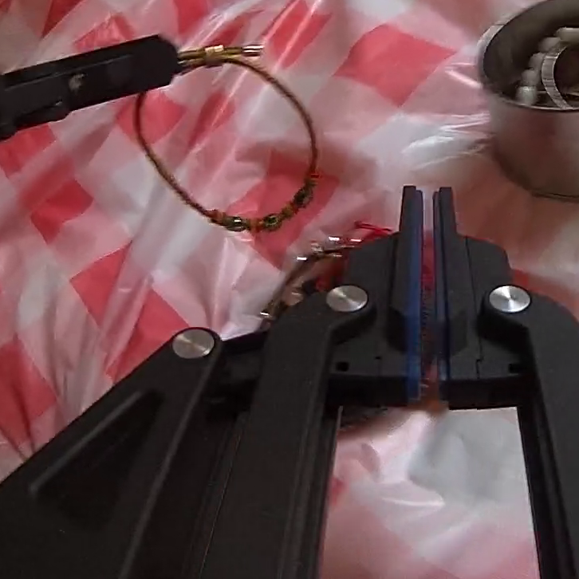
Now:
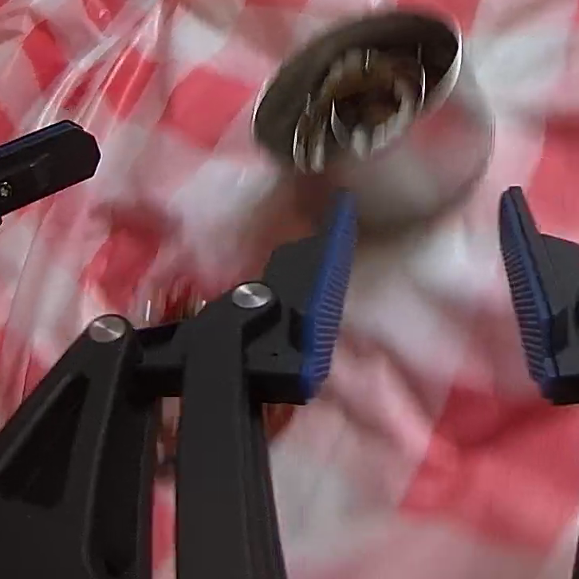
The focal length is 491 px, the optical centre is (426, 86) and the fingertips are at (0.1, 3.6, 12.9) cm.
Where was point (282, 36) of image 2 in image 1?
[476, 7]
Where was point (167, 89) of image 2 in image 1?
[347, 42]
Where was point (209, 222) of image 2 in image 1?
[400, 172]
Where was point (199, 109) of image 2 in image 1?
[386, 64]
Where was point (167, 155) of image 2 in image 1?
[348, 104]
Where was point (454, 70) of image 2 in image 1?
out of view
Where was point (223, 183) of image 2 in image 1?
[416, 136]
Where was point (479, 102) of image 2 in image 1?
out of view
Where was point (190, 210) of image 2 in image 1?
[376, 158]
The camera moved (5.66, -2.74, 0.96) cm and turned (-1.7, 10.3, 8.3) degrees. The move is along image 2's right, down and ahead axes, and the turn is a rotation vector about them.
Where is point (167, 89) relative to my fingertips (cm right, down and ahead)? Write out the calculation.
Match in image 1: (347, 42)
Lens distortion: too large to triangulate
Depth ≈ 28.4 cm
Right of the camera ≈ -16.6 cm
Down from the camera ≈ 0.2 cm
Offset = (right, down, depth) − fingertips = (-16.6, 0.2, 28.4) − (0.1, 3.6, 12.9) = (-16.7, -3.4, 15.5) cm
Would the fingertips close on that exact spot? no
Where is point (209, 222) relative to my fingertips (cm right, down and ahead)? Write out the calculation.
Match in image 1: (400, 172)
Lens distortion: too large to triangulate
Depth ≈ 20.9 cm
Right of the camera ≈ -10.2 cm
Down from the camera ≈ 6.4 cm
Offset = (right, down, depth) − fingertips = (-10.2, 6.4, 20.9) − (0.1, 3.6, 12.9) = (-10.3, 2.8, 8.0) cm
Would the fingertips close on that exact spot? no
